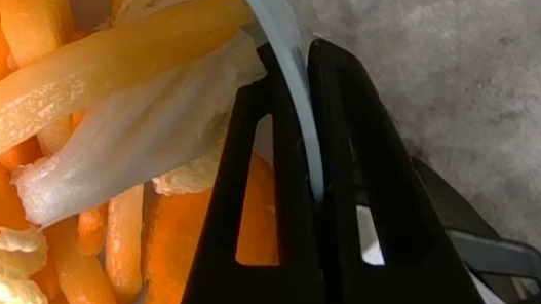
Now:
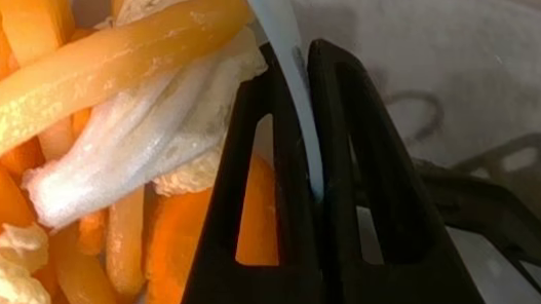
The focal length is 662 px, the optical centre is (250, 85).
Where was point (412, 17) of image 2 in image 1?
[481, 23]
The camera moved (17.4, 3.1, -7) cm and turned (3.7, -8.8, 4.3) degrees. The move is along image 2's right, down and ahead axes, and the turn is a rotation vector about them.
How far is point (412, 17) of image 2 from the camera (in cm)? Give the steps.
Same point in image 1: (481, 23)
Lens distortion: small
With the camera's turn undone = (481, 23) rotated by (-3.7, 8.8, -4.3) degrees = (597, 41)
Disparity in x = 597 - 412 = 185 px
Pixels from centre = 597 - 250 = 347 px
Depth = (focal length * move right - pixels from centre * move ahead) / disparity = (662 * 17.4 - 347 * (-7)) / 185 = (11518.8 - (-2429)) / 185 = 13947.8 / 185 = 75.4 cm
